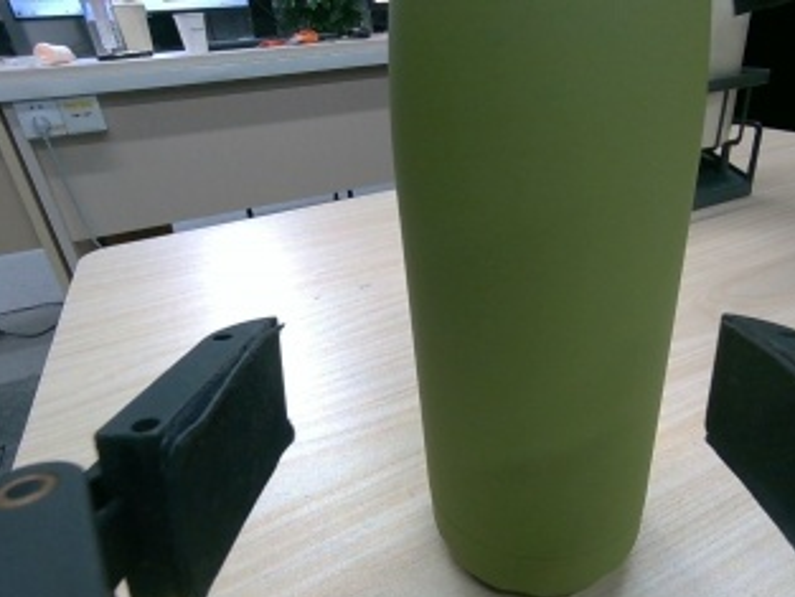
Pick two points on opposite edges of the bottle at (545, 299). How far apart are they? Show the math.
Physical size ≈ 6.5 cm
Edge pixels: (410, 299), (676, 299)
Size in pixels = 676 - 410 = 266 px
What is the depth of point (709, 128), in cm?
44.2
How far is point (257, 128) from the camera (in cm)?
153.0
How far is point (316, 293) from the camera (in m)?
0.379
